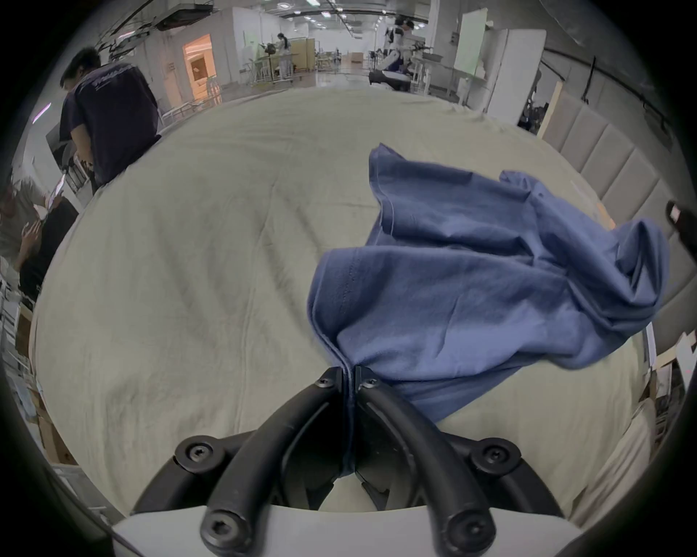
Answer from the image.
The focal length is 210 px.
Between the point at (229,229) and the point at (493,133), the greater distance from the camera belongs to the point at (493,133).
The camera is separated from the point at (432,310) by 5.1 in.
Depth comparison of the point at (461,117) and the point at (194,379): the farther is the point at (461,117).
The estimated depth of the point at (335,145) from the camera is 10.2 in.
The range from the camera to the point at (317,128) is 11.7 in.
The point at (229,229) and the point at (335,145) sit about 7.7 in from each other.
